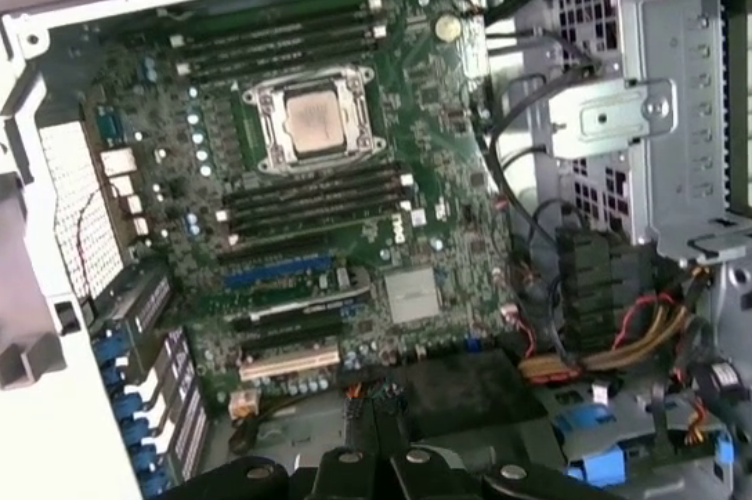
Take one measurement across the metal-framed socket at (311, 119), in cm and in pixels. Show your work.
Real span ~ 8.5 cm
Endpoints: (261, 131), (368, 107)
Apparent span = sqrt((368 - 261)**2 + (131 - 107)**2) = 110 px
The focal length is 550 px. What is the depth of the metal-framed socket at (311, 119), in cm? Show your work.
Distance = focal length * real span / apparent span = 550 * 8.5 / 110 = 42.5 cm
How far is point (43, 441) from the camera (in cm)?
49.5
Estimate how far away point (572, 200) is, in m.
0.474
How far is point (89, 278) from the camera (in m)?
0.343
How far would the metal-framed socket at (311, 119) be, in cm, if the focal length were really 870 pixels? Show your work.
Distance = focal length * real span / apparent span = 870 * 8.5 / 110 = 67.2 cm
